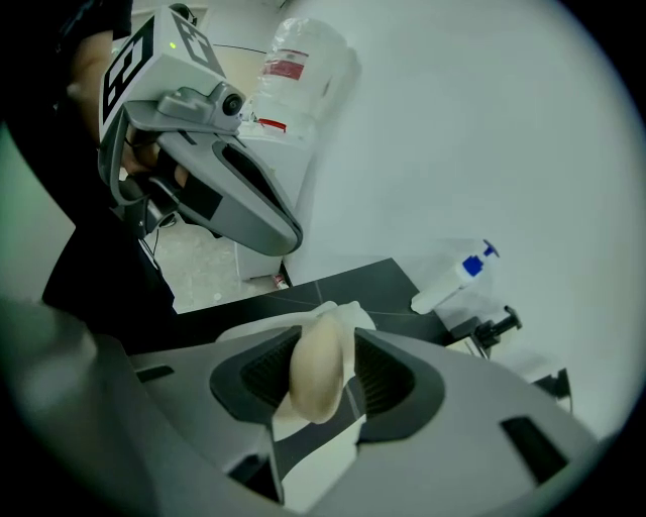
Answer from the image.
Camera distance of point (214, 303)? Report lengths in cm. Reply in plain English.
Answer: In camera coordinates, point (214, 303) has a depth of 82.8 centimeters.
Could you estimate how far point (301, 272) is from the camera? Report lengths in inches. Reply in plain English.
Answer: Looking through the camera, point (301, 272) is about 30.9 inches away.
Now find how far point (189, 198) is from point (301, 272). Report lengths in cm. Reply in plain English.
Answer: The direct distance between point (301, 272) and point (189, 198) works out to 74.2 centimeters.
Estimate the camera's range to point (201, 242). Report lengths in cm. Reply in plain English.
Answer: The range from the camera to point (201, 242) is 106.5 centimeters.
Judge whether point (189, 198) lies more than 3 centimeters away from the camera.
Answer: Yes.
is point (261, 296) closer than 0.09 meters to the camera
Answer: No.
